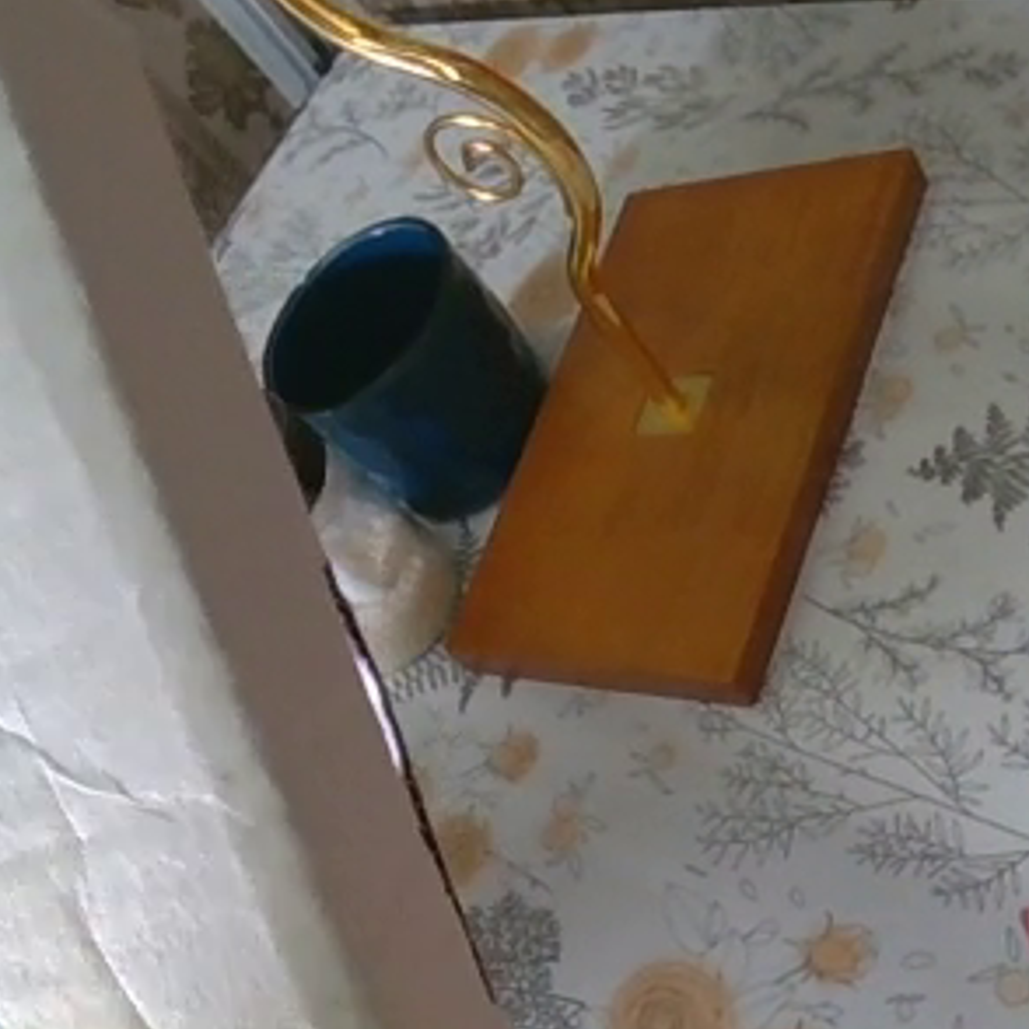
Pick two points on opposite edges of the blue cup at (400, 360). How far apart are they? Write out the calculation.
Actual size ≈ 11.5 cm
Opposite edges: (310, 270), (513, 473)
Apparent size = √((513 − 310)² + (473 − 270)²) = 287 px
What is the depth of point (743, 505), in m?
0.45
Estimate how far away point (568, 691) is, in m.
0.48
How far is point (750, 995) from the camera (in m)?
0.39
